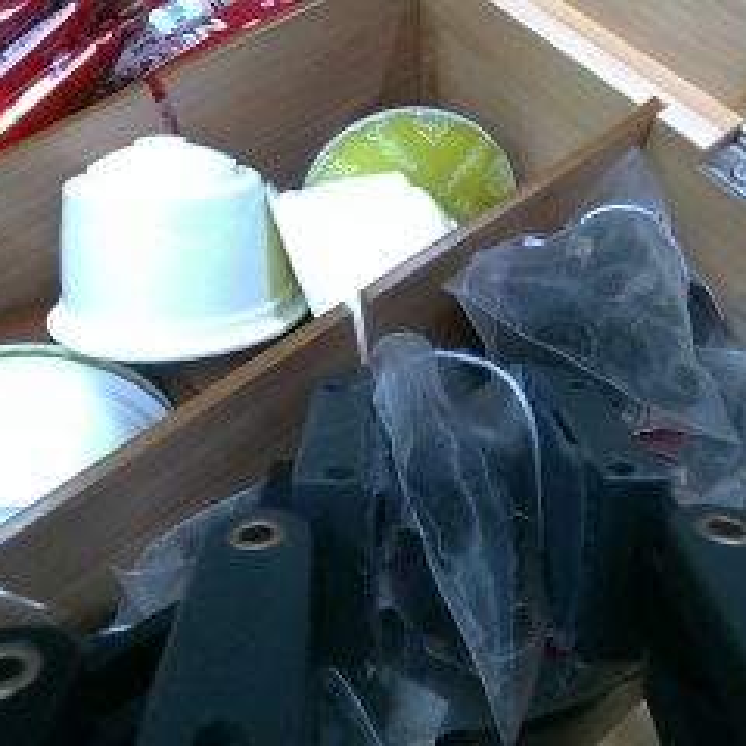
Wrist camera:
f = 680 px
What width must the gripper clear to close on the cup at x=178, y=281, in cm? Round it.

4 cm

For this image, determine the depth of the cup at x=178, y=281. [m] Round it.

0.12 m

